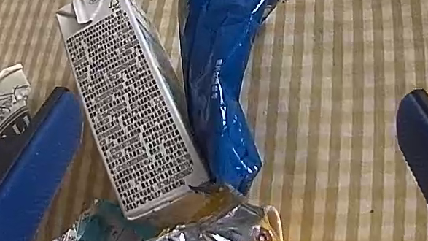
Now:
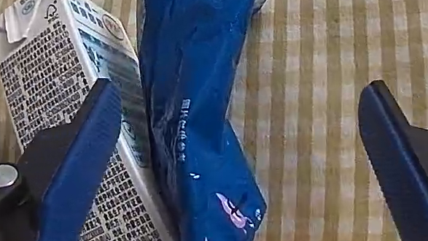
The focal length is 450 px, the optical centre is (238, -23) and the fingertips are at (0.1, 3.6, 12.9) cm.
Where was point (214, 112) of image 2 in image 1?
[238, 73]
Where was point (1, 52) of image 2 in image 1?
[69, 30]
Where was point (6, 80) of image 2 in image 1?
[73, 50]
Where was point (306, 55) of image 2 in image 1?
[297, 55]
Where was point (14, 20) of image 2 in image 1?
[82, 7]
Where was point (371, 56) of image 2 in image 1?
[345, 58]
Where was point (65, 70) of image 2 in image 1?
[124, 43]
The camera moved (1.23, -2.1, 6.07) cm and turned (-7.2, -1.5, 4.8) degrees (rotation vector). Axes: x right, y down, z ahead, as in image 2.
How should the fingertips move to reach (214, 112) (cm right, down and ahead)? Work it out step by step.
Match in image 1: (238, 73)
Lens distortion: small
With the camera's turn undone = (238, 73) rotated by (7.2, 1.5, -4.8) degrees = (255, 14)
Parallax in y = 14 - 112 = -98 px
Pixels from centre = 14 - (-23) = 37 px
Depth = (focal length × move down - pixels from centre × move ahead) / parallax = (450 × (-2.1) - 37 × 6.07) / (-98) = (-945 - 224.59) / (-98) = -1169.59 / (-98) = 11.9 cm
Right of the camera = (x - centre x) × depth / focal length = (214 - 238) × 11.9 / 450 = -0.6 cm
Down from the camera = (y - centre y) × depth / focal length = (112 - (-23)) × 11.9 / 450 = 3.6 cm
Offset = (right, down, depth) - fingertips = (-0.6, 3.6, 11.9) - (0.1, 3.6, 12.9) = (-0.7, 0.0, -1.0) cm
Between the fingers? yes
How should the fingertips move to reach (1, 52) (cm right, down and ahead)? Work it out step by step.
Match in image 1: (69, 30)
Lens distortion: too large to triangulate
Depth by eye ≈ 14.6 cm
Right of the camera ≈ -8.6 cm
Down from the camera ≈ 2.7 cm
Offset = (right, down, depth) - fingertips = (-8.6, 2.7, 14.6) - (0.1, 3.6, 12.9) = (-8.7, -0.9, 1.7) cm
Between the fingers? no
